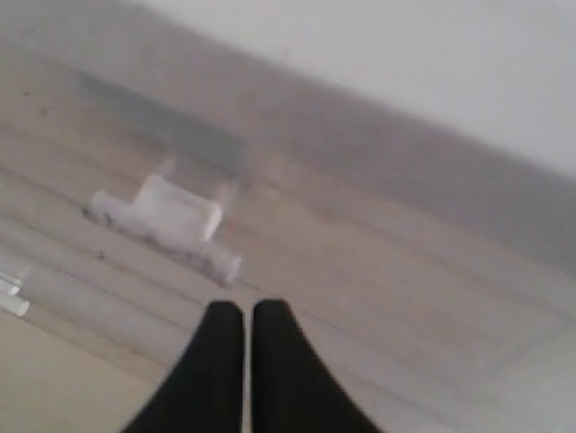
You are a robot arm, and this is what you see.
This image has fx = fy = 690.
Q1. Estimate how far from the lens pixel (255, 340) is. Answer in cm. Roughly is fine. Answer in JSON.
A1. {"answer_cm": 10}

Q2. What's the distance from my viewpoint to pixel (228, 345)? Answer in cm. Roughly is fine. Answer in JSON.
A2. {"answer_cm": 10}

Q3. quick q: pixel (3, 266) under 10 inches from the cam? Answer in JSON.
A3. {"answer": false}

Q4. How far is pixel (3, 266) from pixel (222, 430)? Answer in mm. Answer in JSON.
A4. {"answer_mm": 254}

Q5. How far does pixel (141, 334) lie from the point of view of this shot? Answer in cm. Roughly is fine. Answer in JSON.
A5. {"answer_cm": 29}

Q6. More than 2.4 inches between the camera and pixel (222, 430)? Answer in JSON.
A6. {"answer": true}

